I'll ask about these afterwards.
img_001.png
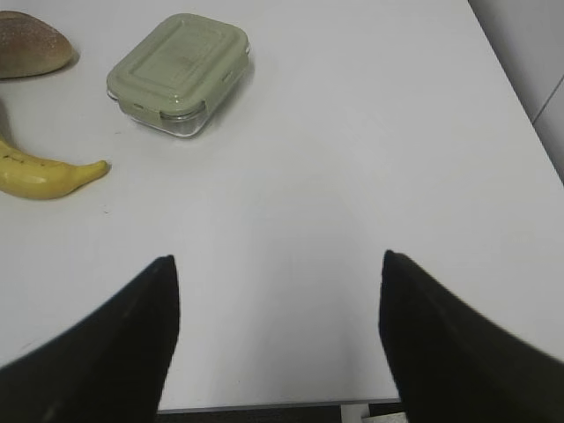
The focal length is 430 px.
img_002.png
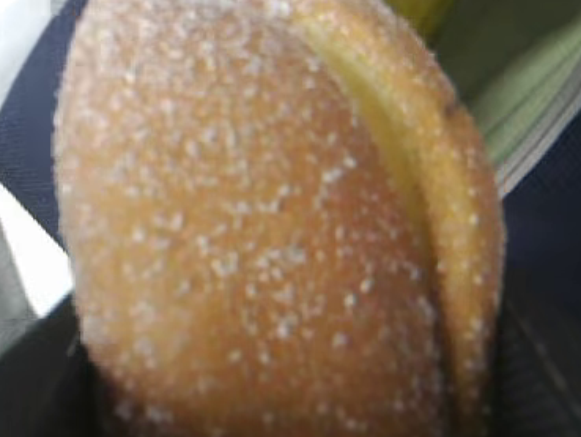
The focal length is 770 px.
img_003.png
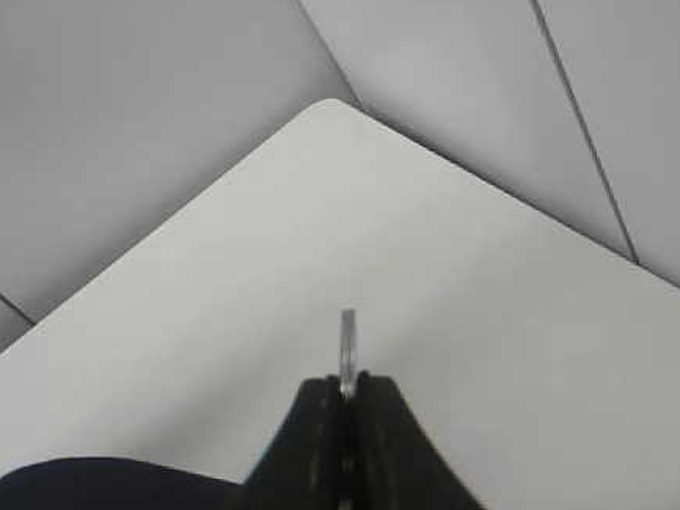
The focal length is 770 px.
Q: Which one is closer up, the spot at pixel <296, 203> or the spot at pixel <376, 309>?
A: spot at pixel <376, 309>
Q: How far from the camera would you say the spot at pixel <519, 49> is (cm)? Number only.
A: 37.0
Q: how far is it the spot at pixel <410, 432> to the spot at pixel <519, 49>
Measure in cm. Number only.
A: 30.8
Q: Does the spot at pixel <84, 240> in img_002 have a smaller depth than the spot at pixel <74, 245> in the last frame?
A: yes
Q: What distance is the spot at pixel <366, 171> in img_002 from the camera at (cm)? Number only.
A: 8.4
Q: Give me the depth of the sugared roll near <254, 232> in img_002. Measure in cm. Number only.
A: 8.0
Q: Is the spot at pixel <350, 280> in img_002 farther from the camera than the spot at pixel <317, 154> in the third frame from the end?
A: no
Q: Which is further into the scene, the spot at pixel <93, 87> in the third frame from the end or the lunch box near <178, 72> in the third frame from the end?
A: spot at pixel <93, 87> in the third frame from the end
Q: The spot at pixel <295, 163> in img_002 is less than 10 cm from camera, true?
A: yes
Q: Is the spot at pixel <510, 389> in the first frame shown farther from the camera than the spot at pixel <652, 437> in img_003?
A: no
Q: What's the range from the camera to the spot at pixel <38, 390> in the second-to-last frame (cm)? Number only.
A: 8.2
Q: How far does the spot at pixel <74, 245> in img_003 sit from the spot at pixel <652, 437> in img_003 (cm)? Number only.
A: 57.6
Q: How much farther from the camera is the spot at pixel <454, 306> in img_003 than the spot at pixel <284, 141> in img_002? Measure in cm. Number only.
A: 37.7
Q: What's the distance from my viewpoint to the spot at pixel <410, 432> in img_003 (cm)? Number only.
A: 9.7
